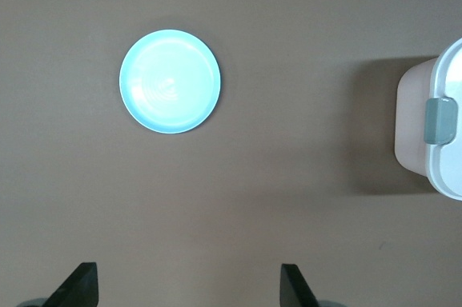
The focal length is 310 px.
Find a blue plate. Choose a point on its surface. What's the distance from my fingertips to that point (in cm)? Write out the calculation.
Where the fingertips would meet: at (188, 281), depth ≈ 16.4 cm
Blue plate: at (169, 80), depth ≈ 57.5 cm
Ahead = object depth − fingertip depth = 57.5 − 16.4 = 41.1 cm
Right of the fingertips ≈ -6.2 cm
Down from the fingertips ≈ -21.8 cm
Distance = √(ahead² + right² + down²) = √(41.1² + (-6.2)² + (-21.8)²) = 46.9 cm
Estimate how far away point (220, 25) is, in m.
0.564
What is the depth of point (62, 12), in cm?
56.5
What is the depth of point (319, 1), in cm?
55.5
